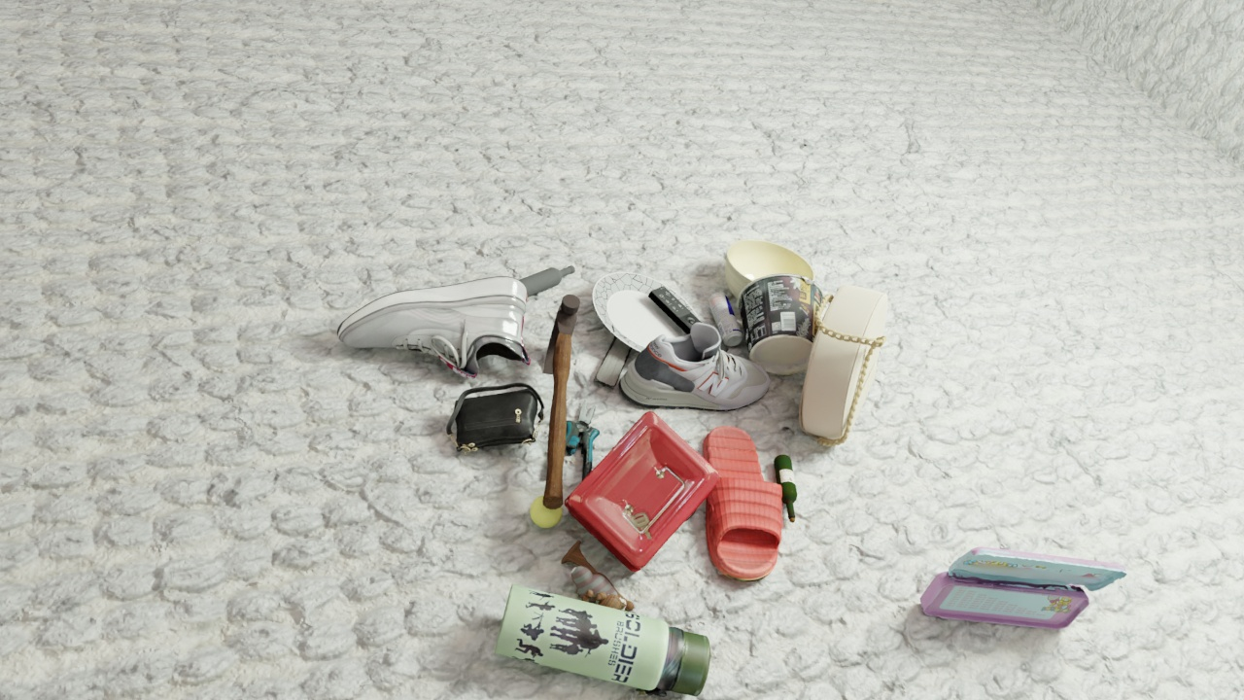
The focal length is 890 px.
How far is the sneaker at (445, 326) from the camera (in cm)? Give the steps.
Edge pixels: (338, 338), (525, 309)
Real size across the line of sight: about 26.0 cm
Apparent size = sqrt((525 - 338)^2 + (338 - 309)^2) = 189 px
Distance = focal length * real size / apparent size = 890 * 26.0 / 189 = 122.4 cm
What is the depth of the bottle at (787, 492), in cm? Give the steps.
Edge pixels: (781, 454), (792, 521)
Real size across the line of sight: about 9.3 cm
Apparent size = sqrt((792 - 781)^2 + (521 - 454)^2) = 68 px
Distance = focal length * real size / apparent size = 890 * 9.3 / 68 = 121.7 cm
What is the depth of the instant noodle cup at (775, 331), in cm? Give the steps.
Edge pixels: (780, 274), (780, 375)
Real size across the line of sight: about 15.5 cm
Apparent size = 375 - 274 = 101 px
Distance = focal length * real size / apparent size = 890 * 15.5 / 101 = 136.6 cm
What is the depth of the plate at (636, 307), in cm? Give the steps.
Edge pixels: (605, 275), (675, 336)
Real size across the line of sight: about 14.5 cm
Apparent size = sqrt((675 - 605)^2 + (336 - 275)^2) = 93 px
Distance = focal length * real size / apparent size = 890 * 14.5 / 93 = 138.8 cm
